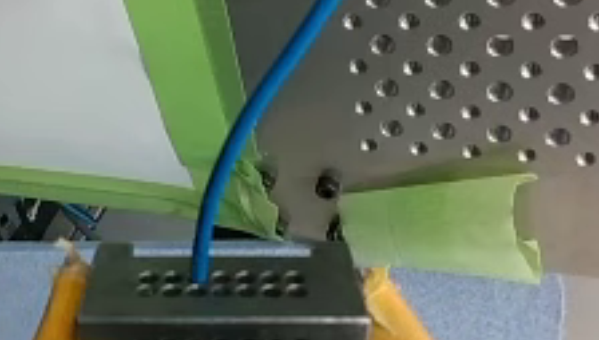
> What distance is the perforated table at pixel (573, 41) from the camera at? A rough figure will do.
28 centimeters
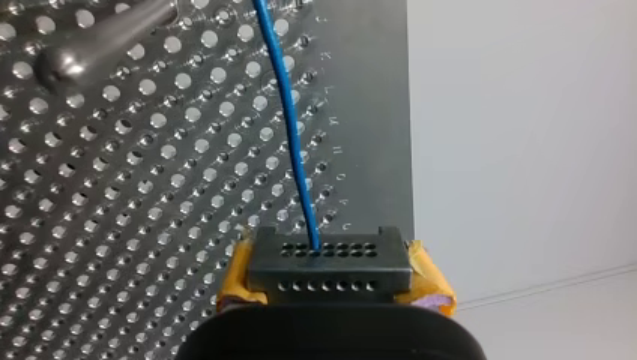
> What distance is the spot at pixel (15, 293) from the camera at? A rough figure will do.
30 centimeters
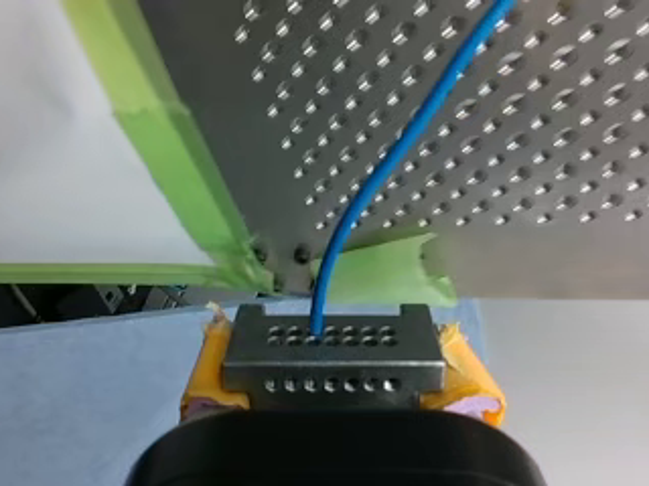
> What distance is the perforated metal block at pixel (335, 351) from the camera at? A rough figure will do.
11 centimeters
